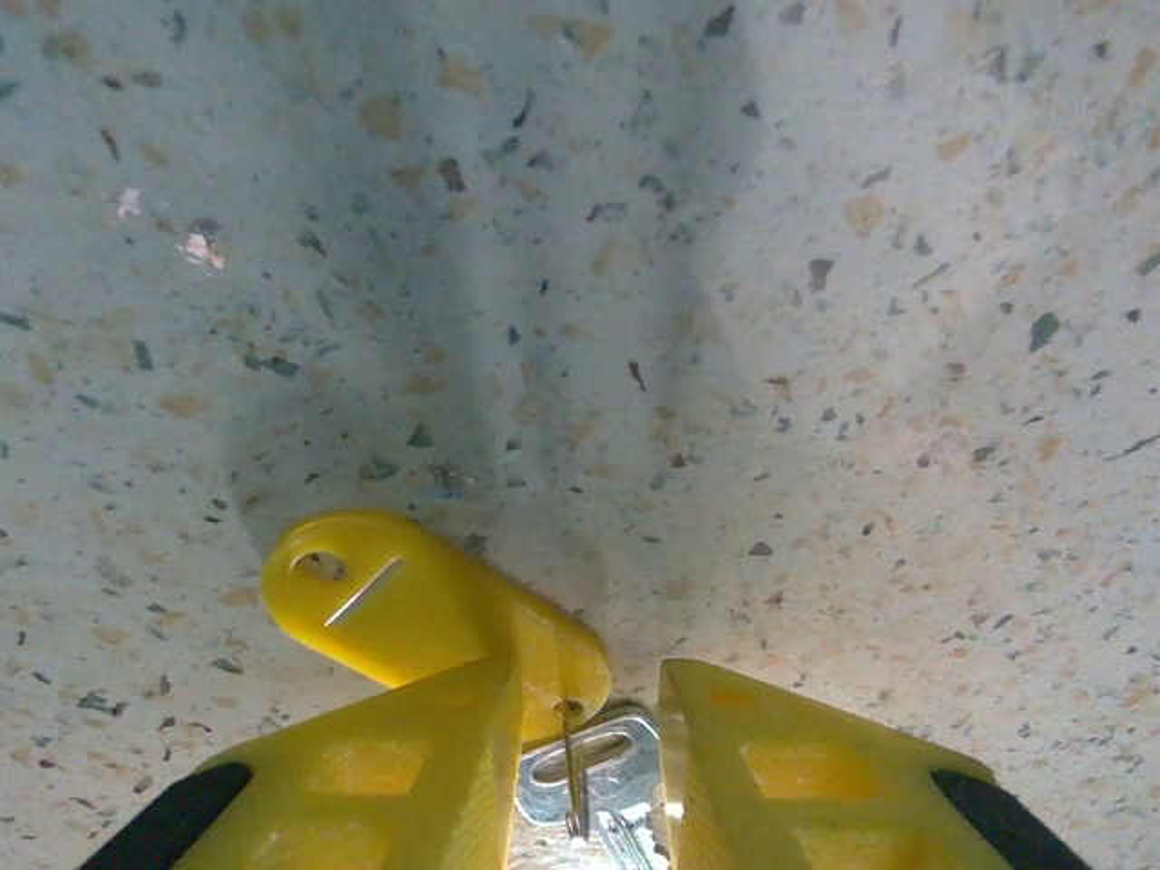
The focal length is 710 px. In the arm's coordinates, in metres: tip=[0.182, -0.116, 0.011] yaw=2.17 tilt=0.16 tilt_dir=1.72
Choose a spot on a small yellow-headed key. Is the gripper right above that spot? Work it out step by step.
Small yellow-headed key: at (406, 608)
Going straight down, the gripper lands at: (587, 682)
Gap right in the picture ~ -0.022 m
Gap up in the picture ~ 0.016 m
Picture right, in the arm's axes = (cos(yaw), sin(yaw)) = (cos(2.17), sin(2.17)) = (-0.564, 0.826)
Picture up, in the arm's axes = (-sin(yaw), cos(yaw)) = (-0.826, -0.564)
Move = gap right * picture right + gap up * picture up = -0.022 * (-0.564, 0.826) + 0.016 * (-0.826, -0.564) = (-0.001, -0.027) m
New position = tip + move = (0.182, -0.116) + (-0.001, -0.027) = (0.181, -0.143) m
Length of the move = sqrt((-0.001)**2 + (-0.027)**2) = 0.027 m
Lined up (within 0.02 m)? 0.027 >= 0.02, so no
